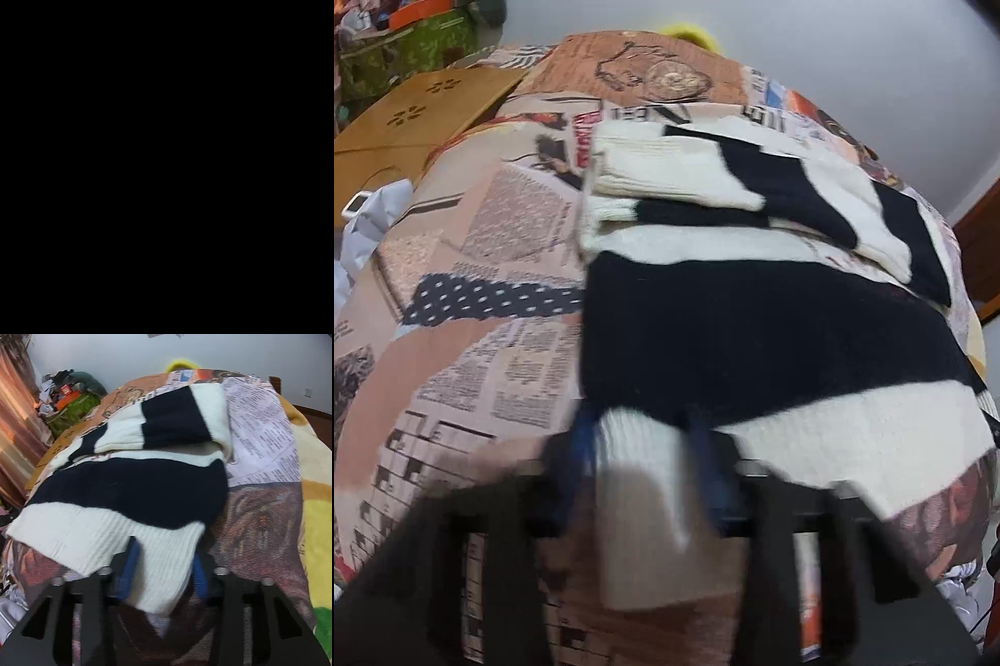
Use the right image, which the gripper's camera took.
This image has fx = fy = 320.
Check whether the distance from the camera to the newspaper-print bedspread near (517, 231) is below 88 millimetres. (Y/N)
N
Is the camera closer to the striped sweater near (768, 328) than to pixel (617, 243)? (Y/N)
Y
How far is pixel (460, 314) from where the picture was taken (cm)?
approx. 15.8 centimetres
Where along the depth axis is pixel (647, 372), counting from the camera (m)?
approx. 0.130 metres
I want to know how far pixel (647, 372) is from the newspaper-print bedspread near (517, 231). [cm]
approx. 14.5 centimetres
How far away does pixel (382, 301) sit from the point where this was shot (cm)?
approx. 14.6 centimetres
